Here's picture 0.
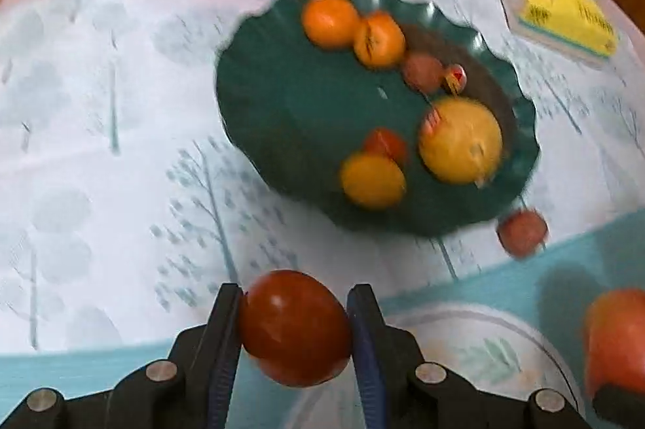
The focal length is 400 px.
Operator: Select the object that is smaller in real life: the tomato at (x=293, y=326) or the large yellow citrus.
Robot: tomato
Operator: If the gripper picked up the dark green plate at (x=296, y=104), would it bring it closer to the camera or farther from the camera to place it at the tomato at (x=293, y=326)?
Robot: closer
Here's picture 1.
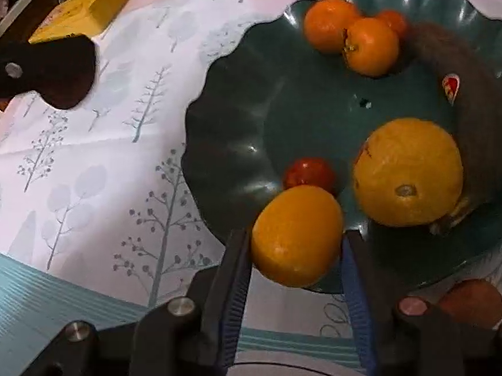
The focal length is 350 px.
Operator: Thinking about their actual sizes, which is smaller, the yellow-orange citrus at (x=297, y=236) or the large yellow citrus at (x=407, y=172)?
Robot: yellow-orange citrus
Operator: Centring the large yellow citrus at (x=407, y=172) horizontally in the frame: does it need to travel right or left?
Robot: left
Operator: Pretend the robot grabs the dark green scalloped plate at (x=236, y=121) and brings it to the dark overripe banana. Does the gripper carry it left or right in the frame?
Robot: right
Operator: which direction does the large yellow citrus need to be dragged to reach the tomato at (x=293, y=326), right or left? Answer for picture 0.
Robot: left
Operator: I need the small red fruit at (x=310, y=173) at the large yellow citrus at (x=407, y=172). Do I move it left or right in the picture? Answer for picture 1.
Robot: right
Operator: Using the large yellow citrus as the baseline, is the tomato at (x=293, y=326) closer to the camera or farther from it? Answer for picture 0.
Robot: closer
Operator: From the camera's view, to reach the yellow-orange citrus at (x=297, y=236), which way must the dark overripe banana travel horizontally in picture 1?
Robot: left
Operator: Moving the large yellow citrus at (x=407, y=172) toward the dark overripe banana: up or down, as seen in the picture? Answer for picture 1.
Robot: up
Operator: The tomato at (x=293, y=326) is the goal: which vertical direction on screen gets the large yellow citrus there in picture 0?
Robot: down
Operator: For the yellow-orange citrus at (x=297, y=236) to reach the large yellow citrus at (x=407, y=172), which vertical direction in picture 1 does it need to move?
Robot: up
